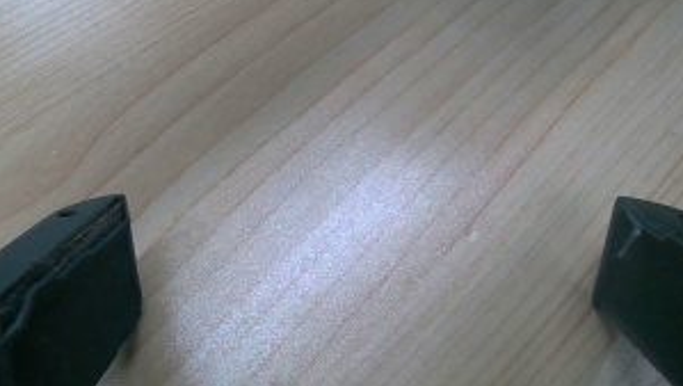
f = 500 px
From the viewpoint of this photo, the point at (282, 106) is 119 millimeters away.
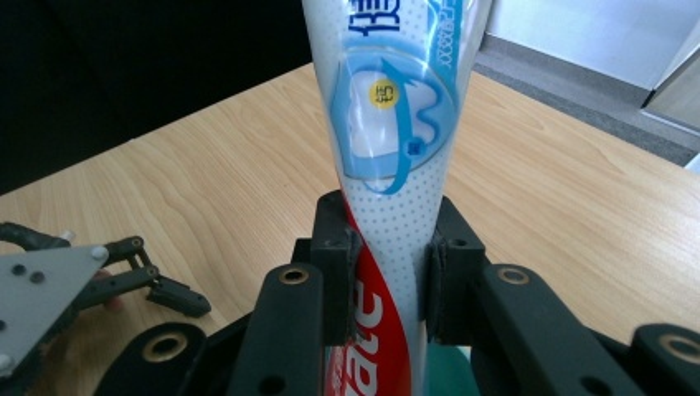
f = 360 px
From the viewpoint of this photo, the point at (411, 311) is 80 millimeters away.
